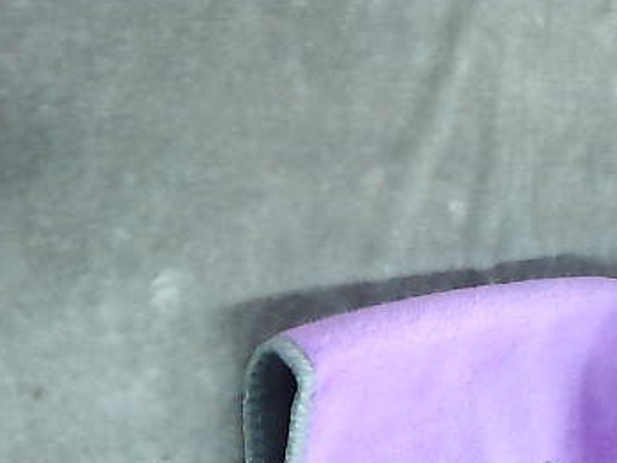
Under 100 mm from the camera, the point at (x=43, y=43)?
nope
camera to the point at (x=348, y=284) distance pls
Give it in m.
Around 0.272 m.
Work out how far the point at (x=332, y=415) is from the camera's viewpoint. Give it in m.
I'd estimate 0.235 m.
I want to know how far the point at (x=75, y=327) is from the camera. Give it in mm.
214 mm from the camera.
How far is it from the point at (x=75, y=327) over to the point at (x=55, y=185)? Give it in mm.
It's about 37 mm.
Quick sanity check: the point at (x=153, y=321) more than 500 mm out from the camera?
nope
